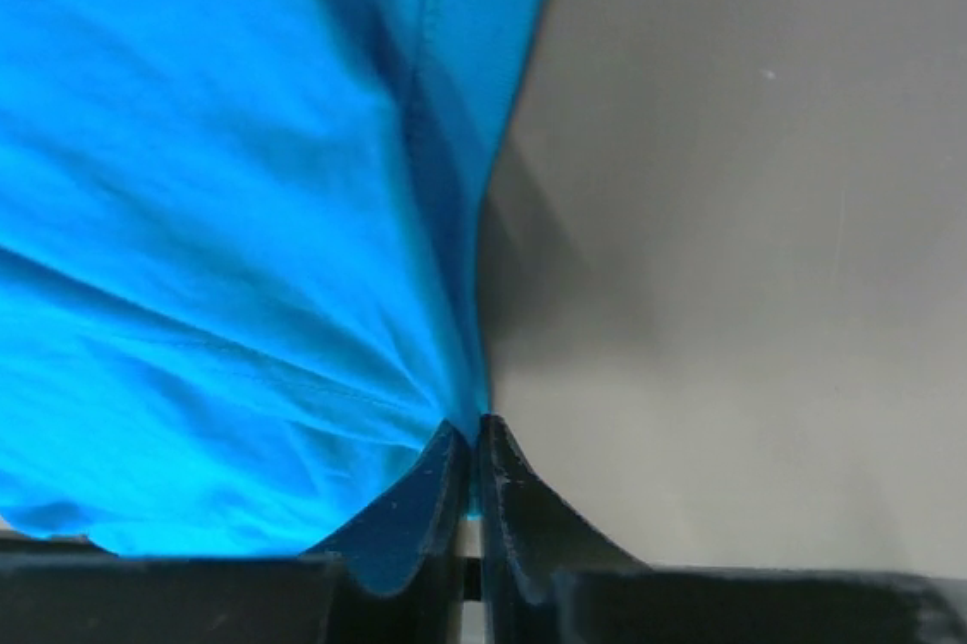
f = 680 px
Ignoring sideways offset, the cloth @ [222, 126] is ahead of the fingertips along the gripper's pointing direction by 1 in.
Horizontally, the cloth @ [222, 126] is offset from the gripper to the left.
